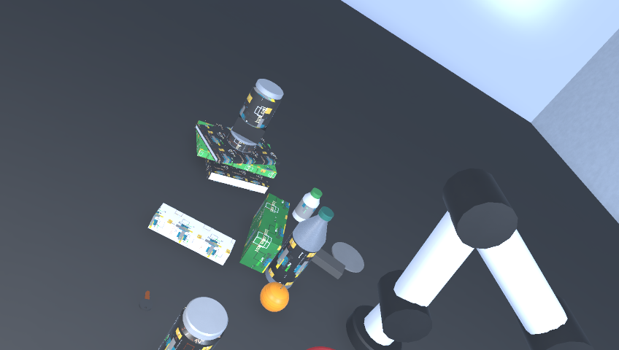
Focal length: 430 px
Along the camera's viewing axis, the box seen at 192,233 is 895 mm out.
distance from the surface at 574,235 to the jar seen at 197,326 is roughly 2544 mm
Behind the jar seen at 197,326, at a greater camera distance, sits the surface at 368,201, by 888 mm.
